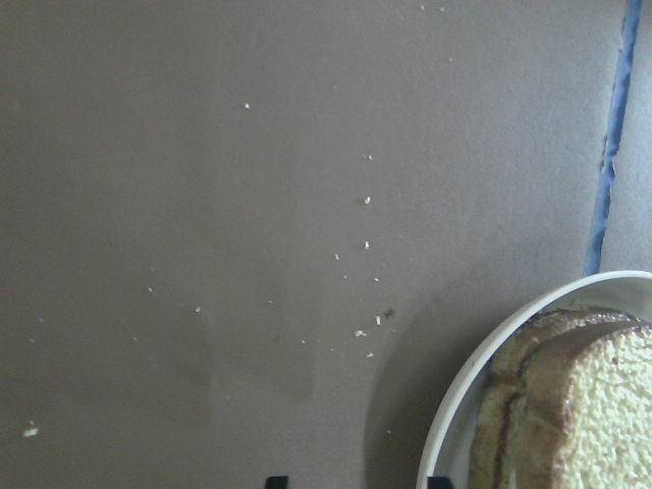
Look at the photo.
Question: From the surface at (594, 322), how far is the surface at (227, 464)?
Answer: 16.9 centimeters.

Question: What is the Euclidean distance between the surface at (400, 345) and the surface at (168, 256)?
Answer: 10.7 centimeters.

Question: Find the distance between the surface at (227, 464) and the camera.
Answer: 19.0 centimeters.

Question: Which one's further back, the surface at (168, 256) or the surface at (400, 345)?
Answer: The surface at (400, 345).

Question: Distance of the surface at (294, 98) from the lens?
Answer: 18.9 centimeters.

Question: What's the camera depth reading for the surface at (314, 223)?
Answer: 19.5 centimeters.

